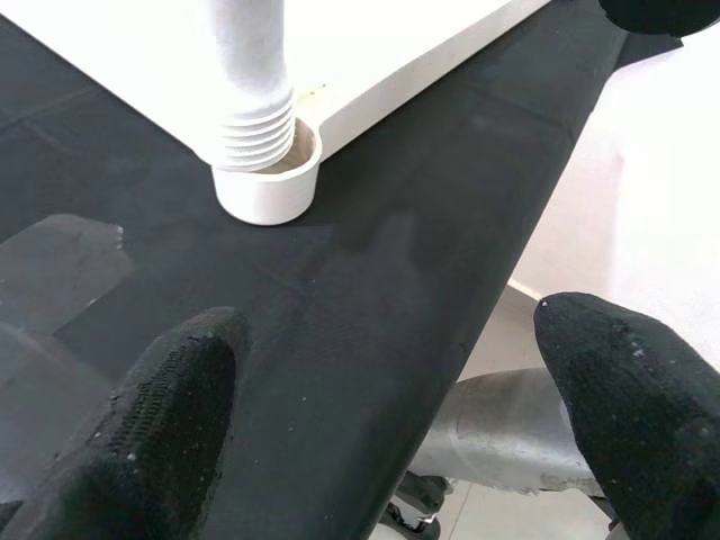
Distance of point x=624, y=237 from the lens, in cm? Roughly 91.0 centimetres
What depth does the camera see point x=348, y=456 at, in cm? Roughly 18.4 centimetres
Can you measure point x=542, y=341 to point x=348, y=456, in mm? Roughly 113 millimetres
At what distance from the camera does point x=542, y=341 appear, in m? Roughly 0.101 metres
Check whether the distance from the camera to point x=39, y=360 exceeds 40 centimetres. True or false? False
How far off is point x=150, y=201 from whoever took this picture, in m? Roughly 0.246 metres
